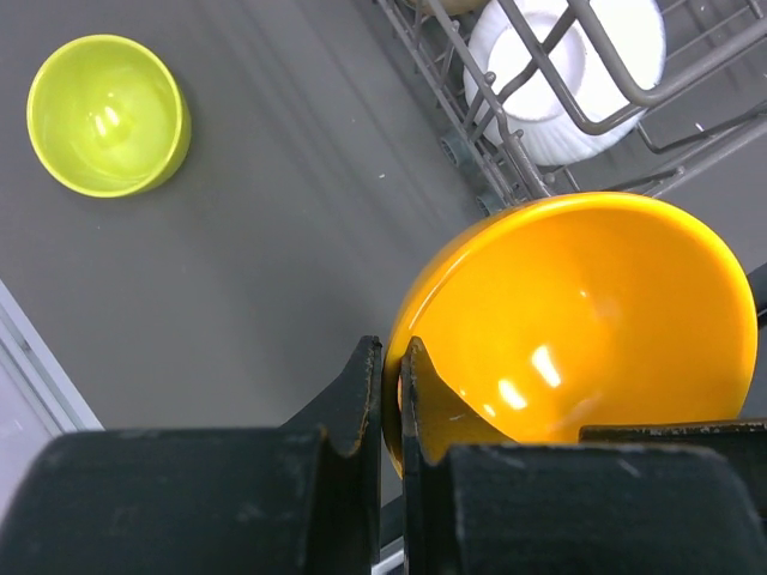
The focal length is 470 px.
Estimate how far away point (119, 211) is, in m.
0.385
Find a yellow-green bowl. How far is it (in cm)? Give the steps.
Location: (108, 113)
Opposite edges: (30, 134), (183, 96)
Apparent size = sqrt((183 - 30)**2 + (134 - 96)**2) = 158 px
Actual size ~ 11.2 cm
Distance = focal length * actual size / apparent size = 470 * 11.2 / 158 = 33.3 cm
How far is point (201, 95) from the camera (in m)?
0.376
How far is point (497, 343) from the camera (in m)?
0.175
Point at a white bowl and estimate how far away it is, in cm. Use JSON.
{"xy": [555, 143], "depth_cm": 27.3}
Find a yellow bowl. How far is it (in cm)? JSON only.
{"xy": [579, 310], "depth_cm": 17.1}
